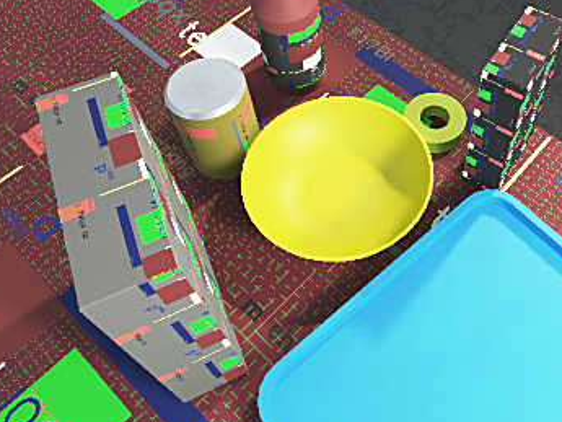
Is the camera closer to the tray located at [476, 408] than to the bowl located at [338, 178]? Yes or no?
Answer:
Yes
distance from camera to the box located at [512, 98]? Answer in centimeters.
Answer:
47.6 centimetres
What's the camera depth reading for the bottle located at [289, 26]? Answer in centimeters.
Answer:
60.7 centimetres
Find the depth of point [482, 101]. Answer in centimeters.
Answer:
50.3 centimetres
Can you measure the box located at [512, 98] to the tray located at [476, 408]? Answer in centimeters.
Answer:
25.5 centimetres
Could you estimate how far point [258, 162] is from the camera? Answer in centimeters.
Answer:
62.5 centimetres
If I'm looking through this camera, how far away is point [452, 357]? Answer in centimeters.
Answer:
54.0 centimetres
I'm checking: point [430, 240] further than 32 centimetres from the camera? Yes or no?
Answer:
Yes
